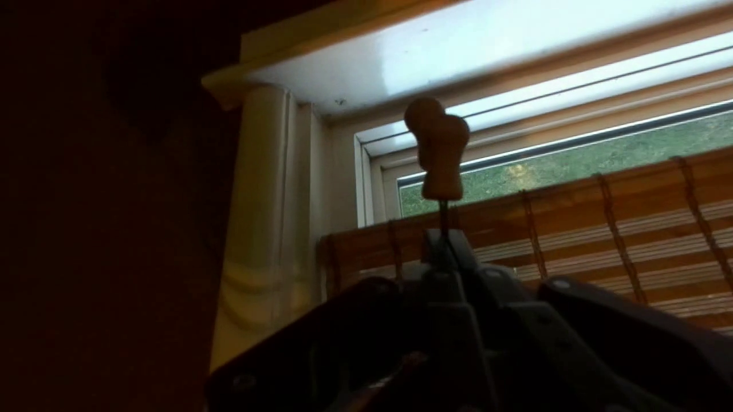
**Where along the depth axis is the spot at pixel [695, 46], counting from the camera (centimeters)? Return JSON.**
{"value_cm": 37.0}

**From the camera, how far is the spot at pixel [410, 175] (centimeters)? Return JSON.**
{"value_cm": 46.7}

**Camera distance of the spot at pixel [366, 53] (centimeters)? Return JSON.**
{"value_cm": 37.6}

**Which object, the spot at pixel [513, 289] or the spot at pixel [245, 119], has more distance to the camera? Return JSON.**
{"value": "spot at pixel [245, 119]"}

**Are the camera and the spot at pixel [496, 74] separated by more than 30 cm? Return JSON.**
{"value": true}

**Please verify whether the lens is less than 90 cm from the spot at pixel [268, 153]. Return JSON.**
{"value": true}

